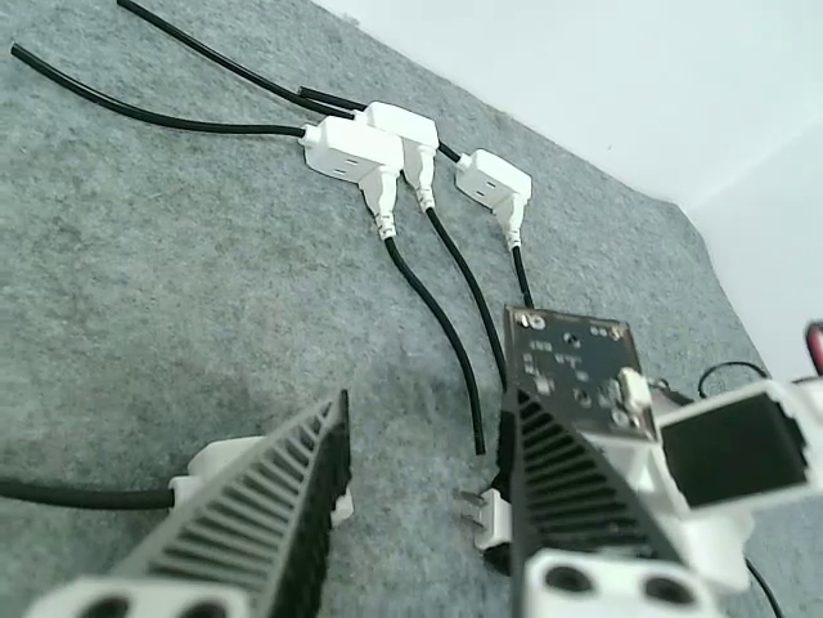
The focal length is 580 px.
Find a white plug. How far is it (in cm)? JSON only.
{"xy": [486, 179], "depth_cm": 40.2}
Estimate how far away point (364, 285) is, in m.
0.296
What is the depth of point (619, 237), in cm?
56.8
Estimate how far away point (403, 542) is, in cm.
22.8
